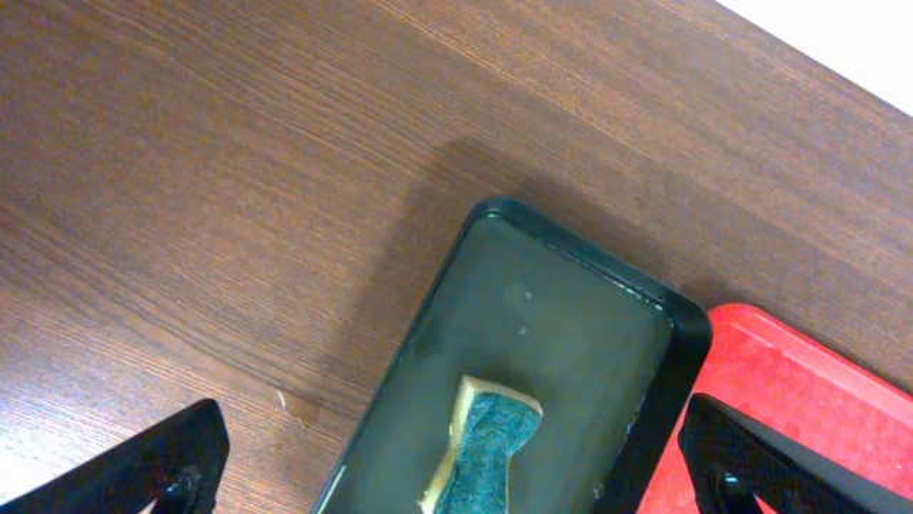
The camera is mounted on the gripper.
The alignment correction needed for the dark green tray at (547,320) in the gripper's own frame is 6.4 cm to the right and 11.5 cm down.
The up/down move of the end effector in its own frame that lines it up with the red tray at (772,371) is 16.7 cm down.
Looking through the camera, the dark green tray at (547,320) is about 33.4 cm away.
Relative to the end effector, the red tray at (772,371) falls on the right.
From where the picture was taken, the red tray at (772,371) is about 36.1 cm away.
